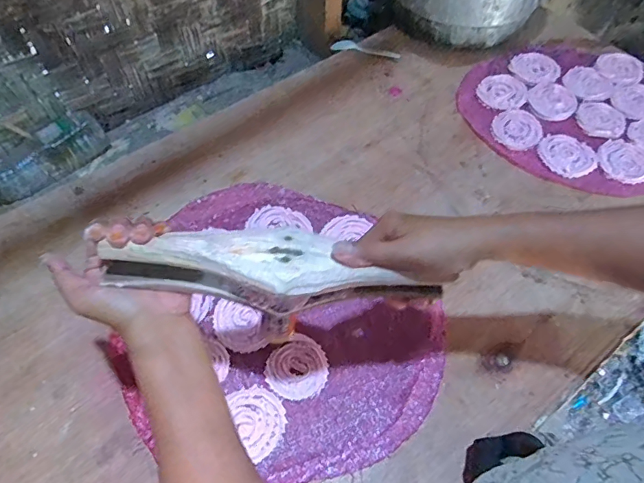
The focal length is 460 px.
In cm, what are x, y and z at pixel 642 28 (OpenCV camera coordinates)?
(114.5, -75.8, 161.0)

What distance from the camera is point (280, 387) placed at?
1.660 feet

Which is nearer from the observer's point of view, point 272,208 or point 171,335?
point 171,335

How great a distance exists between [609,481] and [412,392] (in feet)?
0.804

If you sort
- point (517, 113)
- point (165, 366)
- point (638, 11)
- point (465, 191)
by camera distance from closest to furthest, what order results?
point (165, 366) → point (465, 191) → point (517, 113) → point (638, 11)

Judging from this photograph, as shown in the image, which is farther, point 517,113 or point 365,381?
point 517,113

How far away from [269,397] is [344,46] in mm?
640

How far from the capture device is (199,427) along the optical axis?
1.157 ft

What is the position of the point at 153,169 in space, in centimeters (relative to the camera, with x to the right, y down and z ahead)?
(-25.4, -10.9, 69.8)

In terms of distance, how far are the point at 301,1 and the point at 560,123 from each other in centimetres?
54.7

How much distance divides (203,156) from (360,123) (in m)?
0.261

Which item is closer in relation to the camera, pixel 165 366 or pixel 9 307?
pixel 165 366

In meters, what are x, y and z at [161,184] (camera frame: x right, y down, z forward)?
(-0.237, -0.083, 0.682)

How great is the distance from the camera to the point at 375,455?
1.555 ft

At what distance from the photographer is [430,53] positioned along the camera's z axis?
84.3 centimetres

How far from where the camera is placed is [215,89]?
91.3 cm

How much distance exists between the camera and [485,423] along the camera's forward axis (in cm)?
48.4

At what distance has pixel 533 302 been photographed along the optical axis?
567mm

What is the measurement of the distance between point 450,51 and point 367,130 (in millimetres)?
239

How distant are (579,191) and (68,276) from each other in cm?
65.0

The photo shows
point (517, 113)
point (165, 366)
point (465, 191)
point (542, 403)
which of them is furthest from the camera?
point (517, 113)

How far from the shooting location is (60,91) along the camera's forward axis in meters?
0.766

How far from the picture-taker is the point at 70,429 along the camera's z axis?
0.493 m
